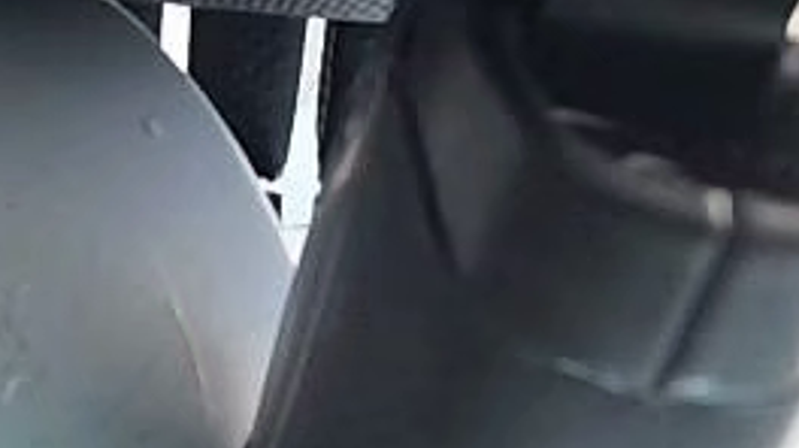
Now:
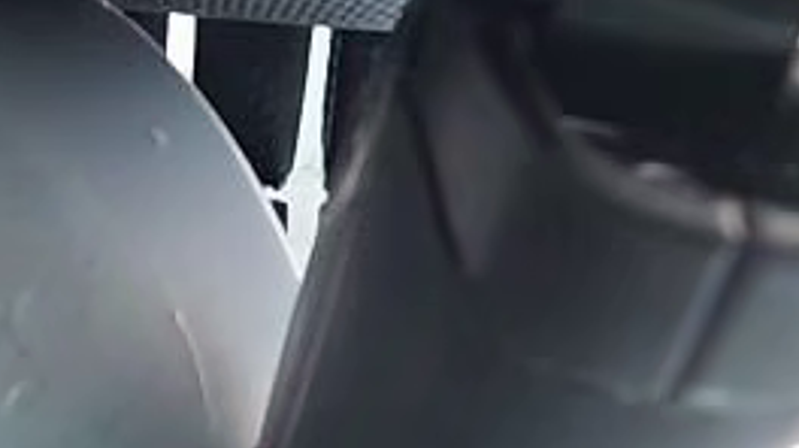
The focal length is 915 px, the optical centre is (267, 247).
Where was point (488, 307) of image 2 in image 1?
on the gripper
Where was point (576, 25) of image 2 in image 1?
on the gripper
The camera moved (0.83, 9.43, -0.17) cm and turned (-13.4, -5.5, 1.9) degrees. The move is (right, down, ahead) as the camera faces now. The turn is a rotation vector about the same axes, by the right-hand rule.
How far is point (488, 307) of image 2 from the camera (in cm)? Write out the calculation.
Match in image 1: it moves with the camera, so can't triangulate
Estimated depth ≈ 5.5 cm
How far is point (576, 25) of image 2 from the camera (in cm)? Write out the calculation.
Match in image 1: it moves with the camera, so can't triangulate
Estimated depth ≈ 5.3 cm
